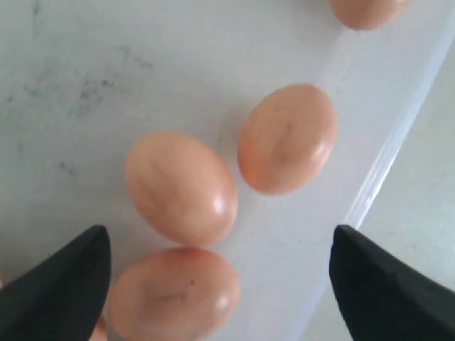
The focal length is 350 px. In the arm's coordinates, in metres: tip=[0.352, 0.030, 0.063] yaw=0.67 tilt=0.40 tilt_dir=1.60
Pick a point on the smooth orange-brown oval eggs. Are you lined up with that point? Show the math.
Smooth orange-brown oval eggs: at (182, 185)
Spot straight below the gripper: (208, 229)
Error right in the image ≈ -0.011 m
Error up in the image ≈ 0.019 m
Image right, in the arm's axes = (cos(yaw), sin(yaw)) = (cos(0.67), sin(0.67)) = (0.784, 0.621)
Image up, in the arm's axes = (-sin(yaw), cos(yaw)) = (-0.621, 0.784)
Move = error right × image right + error up × image up = -0.011 × (0.784, 0.621) + 0.019 × (-0.621, 0.784) = (-0.020, 0.008) m
Goal = tip + move = (0.352, 0.030) + (-0.020, 0.008) = (0.332, 0.038) m
Length of the move = √((-0.020)² + 0.008²) = 0.022 m
Lined up (within 0.02 m)? 0.022 ≥ 0.02, so no
